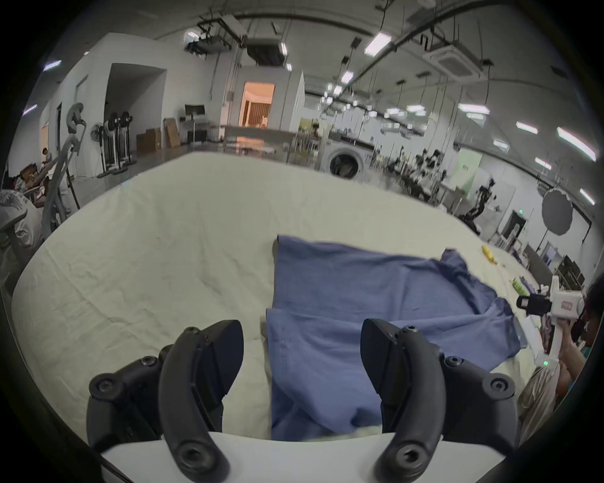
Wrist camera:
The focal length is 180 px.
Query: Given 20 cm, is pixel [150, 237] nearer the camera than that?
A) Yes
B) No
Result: B
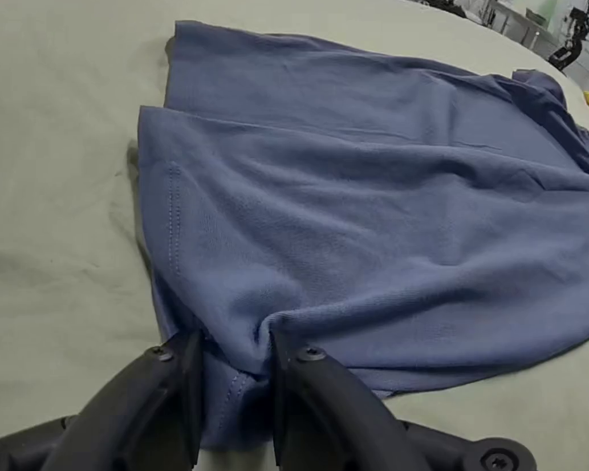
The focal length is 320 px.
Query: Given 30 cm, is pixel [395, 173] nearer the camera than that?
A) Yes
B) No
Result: A
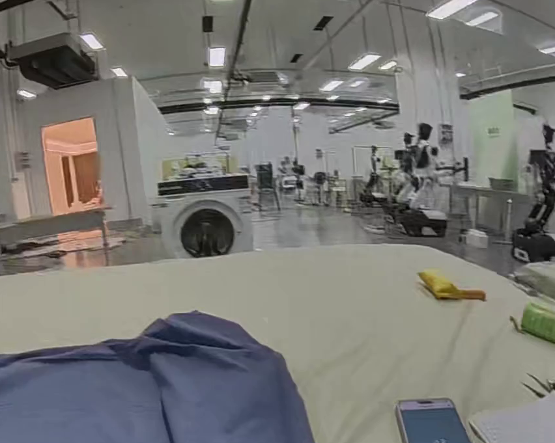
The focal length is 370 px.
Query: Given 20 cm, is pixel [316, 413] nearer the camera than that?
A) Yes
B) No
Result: B
